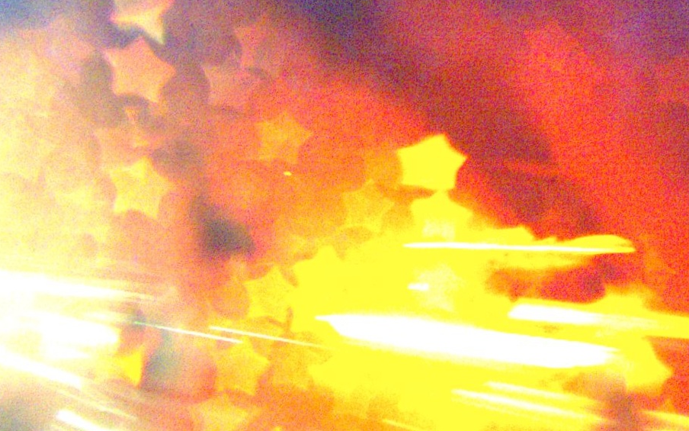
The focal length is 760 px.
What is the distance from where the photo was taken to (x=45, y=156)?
56.3 meters

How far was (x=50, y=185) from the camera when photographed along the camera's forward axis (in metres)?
55.8

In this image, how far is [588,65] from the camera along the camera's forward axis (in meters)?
25.6

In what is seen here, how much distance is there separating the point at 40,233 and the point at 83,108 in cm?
1056

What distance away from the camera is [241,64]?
132ft

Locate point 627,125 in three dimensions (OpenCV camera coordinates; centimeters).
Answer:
(876, -272, 2241)

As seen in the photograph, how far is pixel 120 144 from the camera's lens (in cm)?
5446

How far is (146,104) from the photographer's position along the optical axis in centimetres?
5777

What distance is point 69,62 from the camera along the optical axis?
56.2 metres

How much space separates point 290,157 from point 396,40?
38.7m

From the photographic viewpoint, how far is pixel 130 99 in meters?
55.8

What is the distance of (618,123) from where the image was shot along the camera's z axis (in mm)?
22610

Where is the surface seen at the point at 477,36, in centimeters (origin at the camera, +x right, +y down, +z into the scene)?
(39, -51, 219)

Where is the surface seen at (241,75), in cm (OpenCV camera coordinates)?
(-508, -709, 4134)
